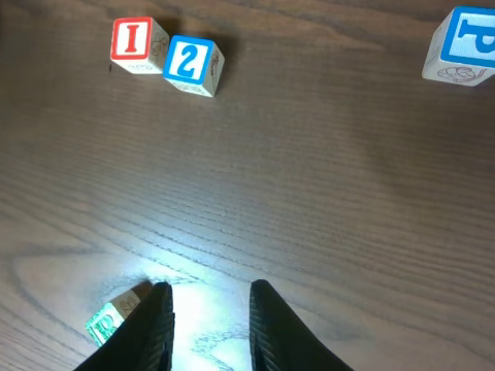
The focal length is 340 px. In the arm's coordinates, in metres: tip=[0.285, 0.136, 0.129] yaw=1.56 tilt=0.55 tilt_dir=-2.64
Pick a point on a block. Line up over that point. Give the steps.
Block: at (474, 34)
Going straight down, the gripper lands at: (267, 244)
Offset right in the image ~ 0.111 m
Offset up in the image ~ 0.116 m
Image right, in the arm's axes = (cos(yaw), sin(yaw)) = (cos(1.56), sin(1.56)) = (0.011, 1.000)
Image up, in the arm's axes = (-sin(yaw), cos(yaw)) = (-1.000, 0.011)
Move = offset right * image right + offset up * image up = 0.111 * (0.011, 1.000) + 0.116 * (-1.000, 0.011) = (-0.115, 0.112) m
Target = tip + move = (0.285, 0.136) + (-0.115, 0.112) = (0.170, 0.248) m
Distance to move = sqrt((-0.115)**2 + 0.112**2) = 0.161 m
Lined up before moving (within 0.02 m)? 0.161 >= 0.02, so no
